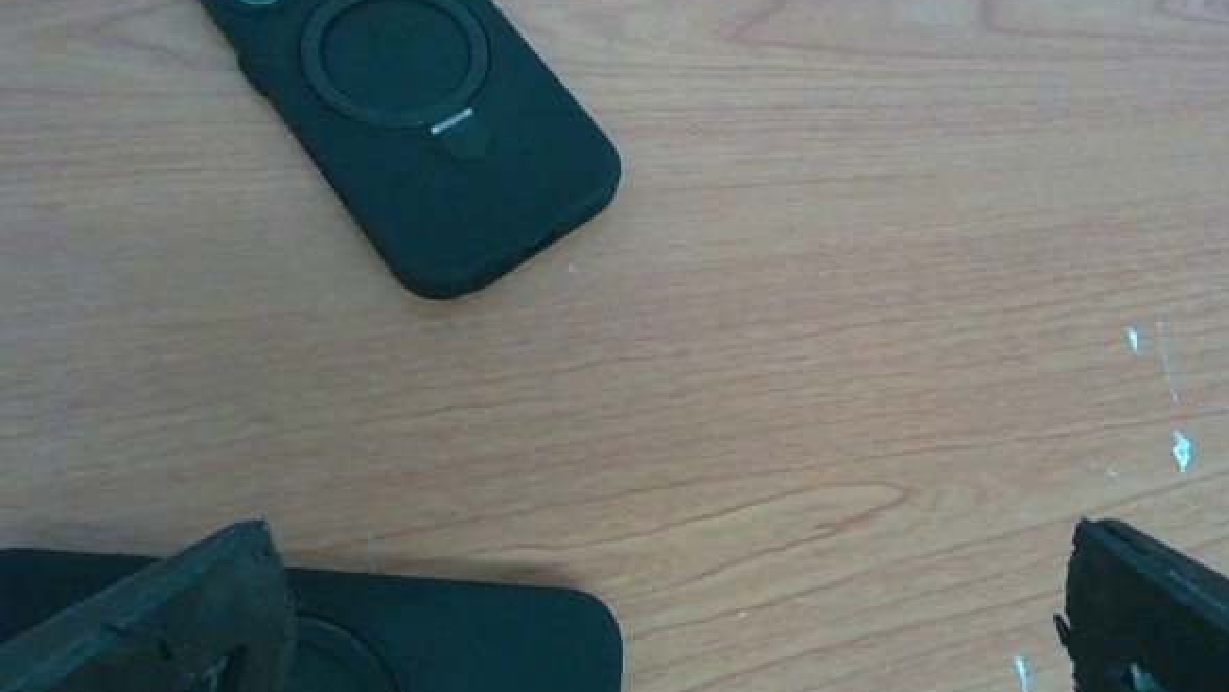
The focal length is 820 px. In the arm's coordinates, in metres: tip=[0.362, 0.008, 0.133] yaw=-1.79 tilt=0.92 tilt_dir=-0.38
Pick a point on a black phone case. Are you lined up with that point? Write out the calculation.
Black phone case: pixel (398, 84)
Spot straight below the gripper: (576, 631)
Error right in the image ≈ -0.062 m
Error up in the image ≈ 0.150 m
Image right, in the arm's axes = (cos(yaw), sin(yaw)) = (cos(-1.79), sin(-1.79)) = (-0.217, -0.976)
Image up, in the arm's axes = (-sin(yaw), cos(yaw)) = (0.976, -0.217)
Move = error right * image right + error up * image up = -0.062 * (-0.217, -0.976) + 0.150 * (0.976, -0.217) = (0.160, 0.028) m
Target = tip + move = (0.362, 0.008) + (0.160, 0.028) = (0.522, 0.036) m
Length of the move = sqrt(0.160^2 + 0.028^2) = 0.162 m
Lined up (within 0.02 m)? 0.162 >= 0.02, so no
